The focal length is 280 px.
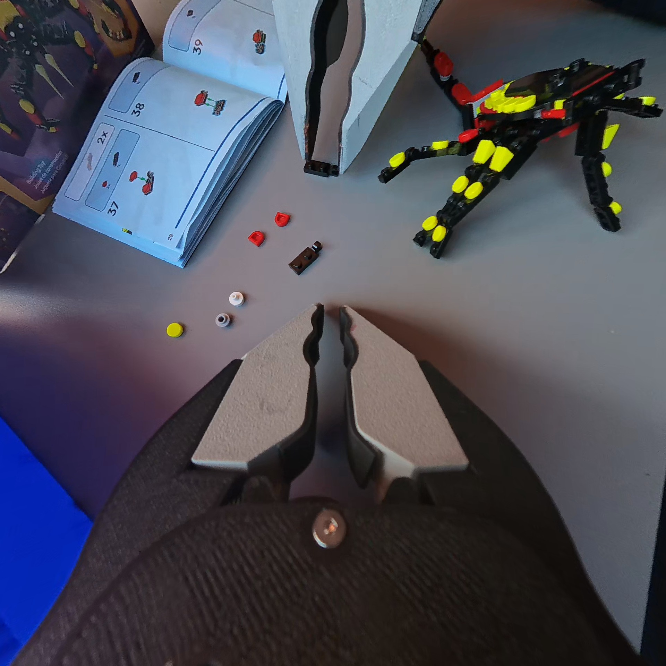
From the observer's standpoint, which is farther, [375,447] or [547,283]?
[547,283]

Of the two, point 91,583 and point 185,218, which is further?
point 185,218

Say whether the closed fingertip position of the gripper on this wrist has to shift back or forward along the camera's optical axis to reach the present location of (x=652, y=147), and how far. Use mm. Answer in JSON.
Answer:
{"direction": "forward", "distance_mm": 19}

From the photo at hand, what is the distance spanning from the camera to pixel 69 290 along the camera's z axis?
169 mm

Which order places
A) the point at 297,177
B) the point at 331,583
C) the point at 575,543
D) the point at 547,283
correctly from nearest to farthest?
the point at 331,583, the point at 575,543, the point at 547,283, the point at 297,177

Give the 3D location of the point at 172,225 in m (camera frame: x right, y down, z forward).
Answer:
(-0.094, -0.062, 0.162)

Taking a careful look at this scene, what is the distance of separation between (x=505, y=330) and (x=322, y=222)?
4.77 inches

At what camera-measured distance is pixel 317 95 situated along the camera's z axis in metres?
0.15

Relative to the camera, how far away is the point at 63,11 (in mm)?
159

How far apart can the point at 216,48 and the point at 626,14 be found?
29.0 cm

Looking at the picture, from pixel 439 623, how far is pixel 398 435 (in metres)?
0.03

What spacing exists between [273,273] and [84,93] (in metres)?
0.17

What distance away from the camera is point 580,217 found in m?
0.16

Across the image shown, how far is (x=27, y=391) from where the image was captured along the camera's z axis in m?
0.15

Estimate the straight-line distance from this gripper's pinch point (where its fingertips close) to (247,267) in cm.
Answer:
5.8

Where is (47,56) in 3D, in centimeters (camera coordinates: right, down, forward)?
(-16.2, -15.6, 15.8)

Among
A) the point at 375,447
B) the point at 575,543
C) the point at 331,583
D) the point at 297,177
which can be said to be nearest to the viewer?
the point at 331,583

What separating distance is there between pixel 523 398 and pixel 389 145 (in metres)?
0.17

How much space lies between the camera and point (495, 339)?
148 millimetres

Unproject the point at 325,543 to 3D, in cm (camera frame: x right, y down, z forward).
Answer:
(-0.1, 3.7, 4.9)

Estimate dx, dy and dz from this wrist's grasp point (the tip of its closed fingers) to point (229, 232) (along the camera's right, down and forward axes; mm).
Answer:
(-64, -47, 21)

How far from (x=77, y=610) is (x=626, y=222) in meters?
0.26

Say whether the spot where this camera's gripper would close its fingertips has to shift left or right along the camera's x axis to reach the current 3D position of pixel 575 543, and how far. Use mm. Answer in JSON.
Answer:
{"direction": "right", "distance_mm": 109}

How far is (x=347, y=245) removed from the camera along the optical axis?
16.7cm

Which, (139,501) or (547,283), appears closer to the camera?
(139,501)

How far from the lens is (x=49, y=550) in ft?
0.37

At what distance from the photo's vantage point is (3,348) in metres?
0.16
